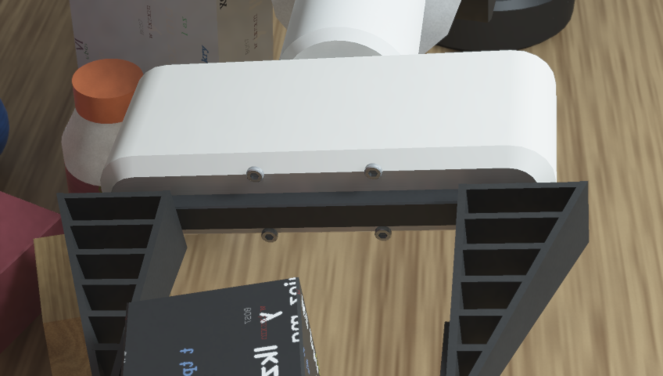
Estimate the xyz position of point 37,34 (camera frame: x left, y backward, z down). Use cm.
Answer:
(17.4, -74.3, -9.0)

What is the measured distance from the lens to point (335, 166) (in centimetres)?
35.3

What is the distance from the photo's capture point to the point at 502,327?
0.307m

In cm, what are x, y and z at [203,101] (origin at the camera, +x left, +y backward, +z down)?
(3.9, -38.0, -2.6)

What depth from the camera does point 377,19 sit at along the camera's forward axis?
0.395 meters

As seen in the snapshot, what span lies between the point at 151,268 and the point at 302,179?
0.163 feet

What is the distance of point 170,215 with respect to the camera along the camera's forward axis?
1.174 feet

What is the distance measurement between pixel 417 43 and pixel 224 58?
155 millimetres

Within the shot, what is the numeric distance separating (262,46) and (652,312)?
0.214 metres

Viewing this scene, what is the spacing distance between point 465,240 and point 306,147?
0.054m

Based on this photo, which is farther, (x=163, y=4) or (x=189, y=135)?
(x=163, y=4)

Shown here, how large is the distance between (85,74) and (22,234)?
2.94 inches

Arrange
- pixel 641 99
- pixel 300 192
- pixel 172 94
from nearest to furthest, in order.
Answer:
pixel 300 192 < pixel 172 94 < pixel 641 99

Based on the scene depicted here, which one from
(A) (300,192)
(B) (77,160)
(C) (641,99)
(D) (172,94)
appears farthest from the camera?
(C) (641,99)

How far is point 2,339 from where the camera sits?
541 millimetres

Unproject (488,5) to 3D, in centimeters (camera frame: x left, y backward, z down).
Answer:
(-5.9, -47.2, -6.9)

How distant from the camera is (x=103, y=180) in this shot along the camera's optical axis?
14.62 inches

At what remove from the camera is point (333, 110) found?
1.205 ft

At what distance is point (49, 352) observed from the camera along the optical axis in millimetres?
498

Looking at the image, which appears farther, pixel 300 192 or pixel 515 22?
pixel 515 22

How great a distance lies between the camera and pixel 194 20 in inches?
21.37

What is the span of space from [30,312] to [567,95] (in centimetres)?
32.3

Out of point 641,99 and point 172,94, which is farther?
point 641,99
